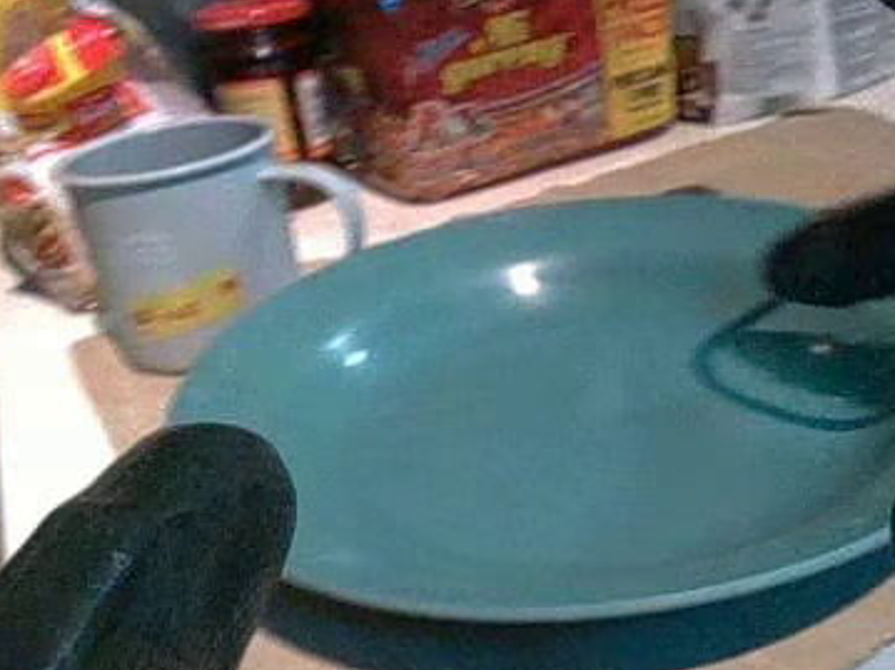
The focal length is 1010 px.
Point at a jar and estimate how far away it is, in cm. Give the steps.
Position in the image: (260, 46)
Edge pixels: (211, 90), (319, 72)
Size in pixels = √((319 − 211)² + (90 − 72)²) = 109 px
True size ≈ 5.8 cm
Distance from the camera = focal length × true size ÷ size in pixels = 1010 × 5.8 ÷ 109 = 53.7 cm
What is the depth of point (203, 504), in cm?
8.2
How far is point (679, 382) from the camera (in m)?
0.318
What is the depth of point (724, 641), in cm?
22.9
